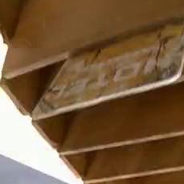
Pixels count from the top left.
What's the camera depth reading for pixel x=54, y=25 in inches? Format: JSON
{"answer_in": 6.4}

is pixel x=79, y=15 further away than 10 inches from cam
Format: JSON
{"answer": false}

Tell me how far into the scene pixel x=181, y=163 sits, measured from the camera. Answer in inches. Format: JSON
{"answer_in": 6.6}

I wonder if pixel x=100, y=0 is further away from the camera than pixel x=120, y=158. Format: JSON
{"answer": false}

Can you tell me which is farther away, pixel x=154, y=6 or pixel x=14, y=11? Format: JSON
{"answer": "pixel x=14, y=11"}

